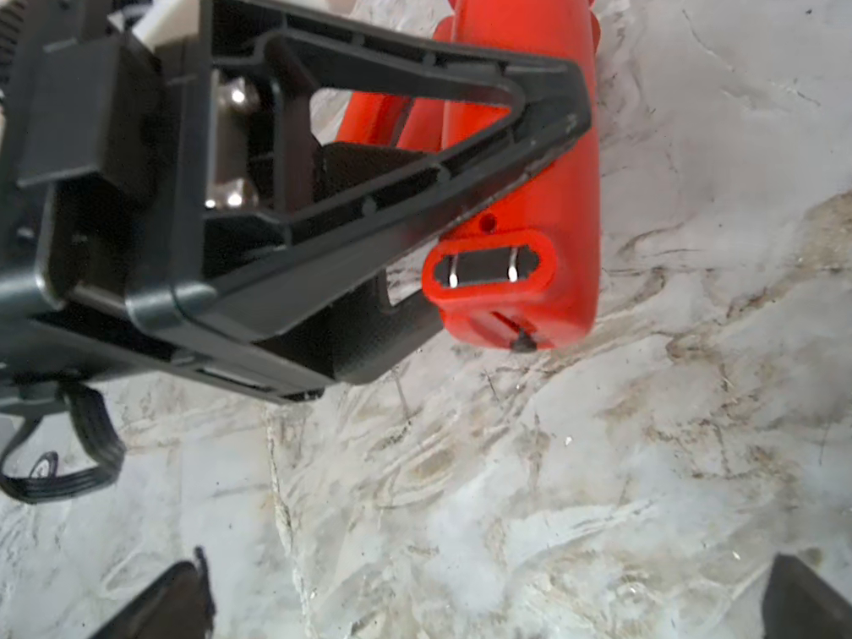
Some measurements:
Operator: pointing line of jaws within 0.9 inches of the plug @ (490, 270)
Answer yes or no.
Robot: no
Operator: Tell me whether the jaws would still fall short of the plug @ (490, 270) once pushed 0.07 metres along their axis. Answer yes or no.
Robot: no
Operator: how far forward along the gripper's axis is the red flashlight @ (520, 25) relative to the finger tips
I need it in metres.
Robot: 0.073
